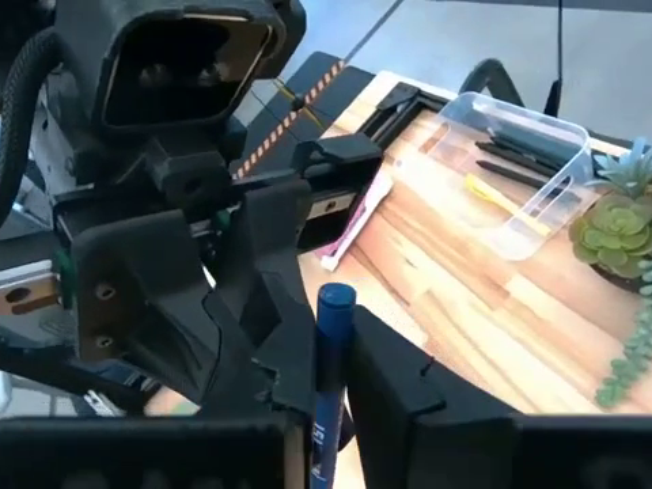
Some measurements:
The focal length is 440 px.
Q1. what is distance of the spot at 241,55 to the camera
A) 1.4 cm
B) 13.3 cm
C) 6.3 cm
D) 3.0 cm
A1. B

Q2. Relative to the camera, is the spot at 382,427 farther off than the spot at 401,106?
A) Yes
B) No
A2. B

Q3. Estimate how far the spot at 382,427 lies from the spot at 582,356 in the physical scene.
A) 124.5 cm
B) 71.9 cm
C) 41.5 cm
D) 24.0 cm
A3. C

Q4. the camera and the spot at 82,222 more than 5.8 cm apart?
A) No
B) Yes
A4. B

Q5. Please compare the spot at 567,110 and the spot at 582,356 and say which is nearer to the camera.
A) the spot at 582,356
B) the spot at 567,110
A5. A

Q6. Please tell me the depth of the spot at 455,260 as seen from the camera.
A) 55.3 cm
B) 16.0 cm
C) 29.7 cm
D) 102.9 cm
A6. A

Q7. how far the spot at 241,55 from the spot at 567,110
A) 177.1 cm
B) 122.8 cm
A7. A

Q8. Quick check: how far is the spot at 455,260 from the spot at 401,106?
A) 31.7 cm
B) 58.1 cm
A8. A

